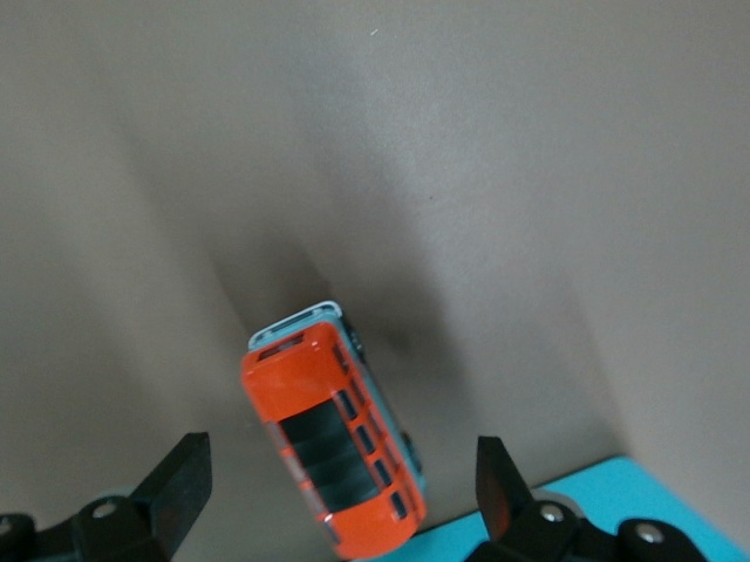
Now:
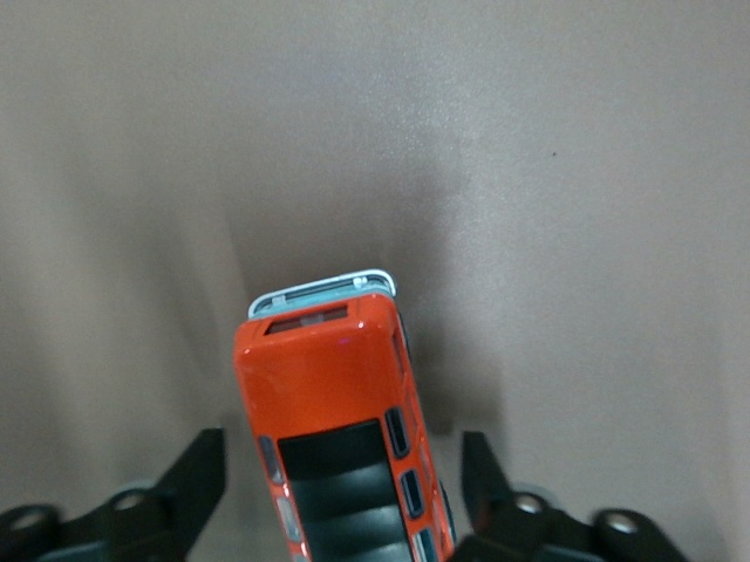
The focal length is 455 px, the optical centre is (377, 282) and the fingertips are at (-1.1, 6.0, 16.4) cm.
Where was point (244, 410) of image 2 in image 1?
[254, 408]
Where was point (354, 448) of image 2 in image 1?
[322, 418]
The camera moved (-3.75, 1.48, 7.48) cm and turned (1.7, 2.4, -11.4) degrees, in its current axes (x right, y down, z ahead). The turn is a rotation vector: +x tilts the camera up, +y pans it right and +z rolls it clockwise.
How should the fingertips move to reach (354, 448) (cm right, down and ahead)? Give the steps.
Same point in image 1: (322, 418)
Lens distortion: small
With the camera's turn undone = (322, 418) rotated by (-1.7, -2.4, 11.4) degrees = (274, 418)
Disparity in x = 274 - 354 = -80 px
Pixels from centre = 274 - 377 = -103 px
Depth = (focal length × move right - pixels from centre × move ahead) / disparity = (455 × (-3.75) - (-103) × 7.48) / (-80) = (-1706.25 - (-770.44)) / (-80) = -935.81 / (-80) = 11.7 cm
Right of the camera = (x - centre x) × depth / focal length = (354 - 377) × 11.7 / 455 = -0.6 cm
Down from the camera = (y - centre y) × depth / focal length = (448 - 282) × 11.7 / 455 = 4.3 cm
Offset = (right, down, depth) - fingertips = (-0.6, 4.3, 11.7) - (-1.1, 6.0, 16.4) = (0.5, -1.7, -4.7) cm
Between the fingers? no
